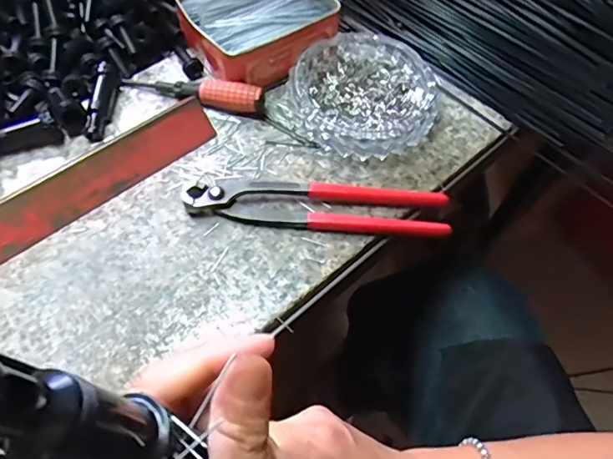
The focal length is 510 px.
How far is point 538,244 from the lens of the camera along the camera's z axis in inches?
50.05

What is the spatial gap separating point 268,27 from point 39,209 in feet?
0.798

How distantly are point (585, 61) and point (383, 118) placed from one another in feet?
0.730

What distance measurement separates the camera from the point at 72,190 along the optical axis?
1.242 feet

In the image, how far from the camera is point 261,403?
165 mm

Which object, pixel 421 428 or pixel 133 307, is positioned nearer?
pixel 133 307

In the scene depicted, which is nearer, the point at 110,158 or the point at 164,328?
the point at 164,328

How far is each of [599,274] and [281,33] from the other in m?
1.127

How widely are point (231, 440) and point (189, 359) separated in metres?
0.030

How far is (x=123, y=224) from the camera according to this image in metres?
0.381

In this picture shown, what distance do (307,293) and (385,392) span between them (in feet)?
0.911

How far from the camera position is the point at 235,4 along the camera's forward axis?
46.4 centimetres

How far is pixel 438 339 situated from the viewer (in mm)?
517

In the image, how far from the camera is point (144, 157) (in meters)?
0.403

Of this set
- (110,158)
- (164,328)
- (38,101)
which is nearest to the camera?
(164,328)

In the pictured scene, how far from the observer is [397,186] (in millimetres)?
413

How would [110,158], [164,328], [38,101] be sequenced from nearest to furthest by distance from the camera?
[164,328] < [110,158] < [38,101]

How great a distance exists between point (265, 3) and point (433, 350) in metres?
0.372

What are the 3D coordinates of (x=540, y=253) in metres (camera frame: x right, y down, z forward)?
(0.589, 0.060, 1.281)

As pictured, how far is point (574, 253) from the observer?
48.84 inches

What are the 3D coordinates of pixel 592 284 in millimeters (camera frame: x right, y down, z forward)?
(717, 139, 1276)

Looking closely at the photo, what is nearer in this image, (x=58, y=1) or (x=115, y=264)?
(x=115, y=264)

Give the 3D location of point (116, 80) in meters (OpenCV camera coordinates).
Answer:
(-0.165, -0.130, 0.444)
